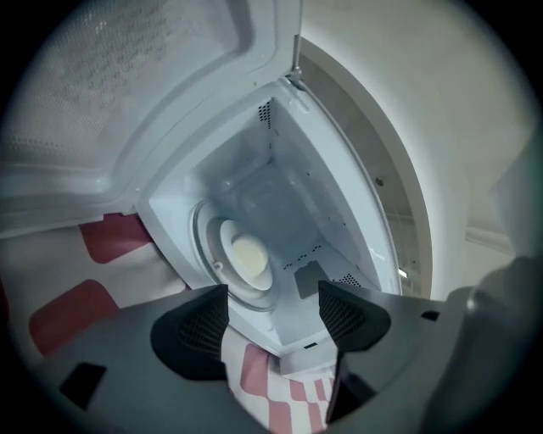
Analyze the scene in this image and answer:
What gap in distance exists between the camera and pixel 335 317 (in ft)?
0.206

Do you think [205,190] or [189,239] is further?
[205,190]

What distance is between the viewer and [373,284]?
150 mm

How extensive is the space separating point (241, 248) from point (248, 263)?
0.091 feet

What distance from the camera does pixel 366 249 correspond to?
13.1 cm

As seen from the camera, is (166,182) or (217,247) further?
(217,247)

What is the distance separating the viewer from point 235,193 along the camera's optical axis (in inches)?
14.21

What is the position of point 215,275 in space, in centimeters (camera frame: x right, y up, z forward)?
(-7.2, -6.8, 14.4)

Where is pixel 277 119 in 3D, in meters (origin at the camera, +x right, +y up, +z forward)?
(0.005, 0.113, 0.121)

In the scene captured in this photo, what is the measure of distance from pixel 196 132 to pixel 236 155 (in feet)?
0.452

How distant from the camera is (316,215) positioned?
32.5 cm

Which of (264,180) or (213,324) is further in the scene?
(264,180)

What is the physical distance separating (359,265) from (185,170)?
28.1 centimetres

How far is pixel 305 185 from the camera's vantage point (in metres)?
0.277

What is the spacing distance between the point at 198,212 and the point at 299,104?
0.194 m

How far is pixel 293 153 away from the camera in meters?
0.191

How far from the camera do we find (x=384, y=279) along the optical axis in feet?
0.437
